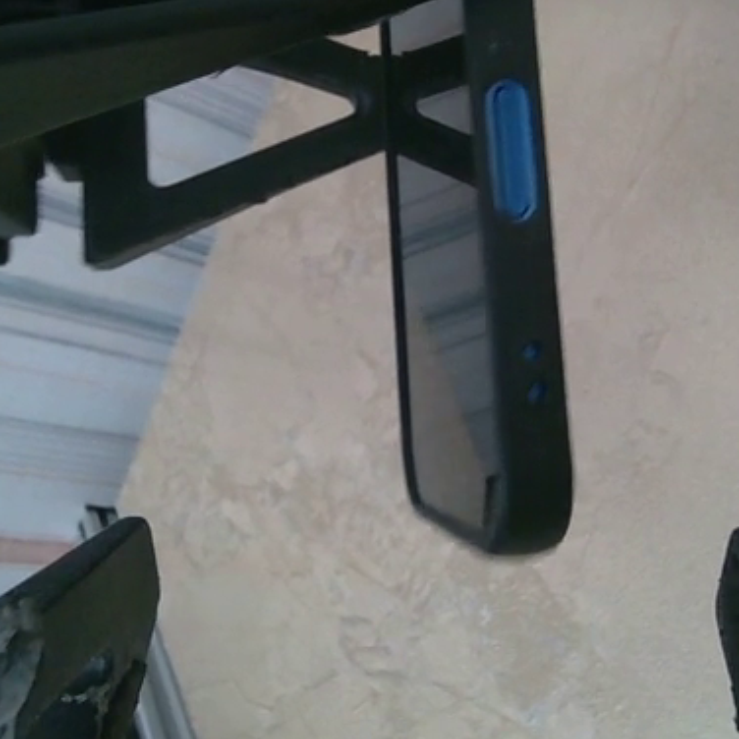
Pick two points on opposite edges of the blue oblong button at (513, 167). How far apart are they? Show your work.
Physical size ≈ 1.8 cm
Endpoints: (507, 81), (518, 220)
Apparent size = √((518 - 507)² + (220 - 81)²) = 139 px
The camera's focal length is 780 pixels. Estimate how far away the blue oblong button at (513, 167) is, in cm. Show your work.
Depth = focal length × physical size / apparent size = 780 × 1.8 / 139 = 10.1 cm
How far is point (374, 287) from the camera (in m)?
0.394
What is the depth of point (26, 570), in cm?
67.7
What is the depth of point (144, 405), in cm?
67.9
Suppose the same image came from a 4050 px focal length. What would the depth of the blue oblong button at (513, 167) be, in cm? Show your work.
Depth = focal length × physical size / apparent size = 4050 × 1.8 / 139 = 52.4 cm
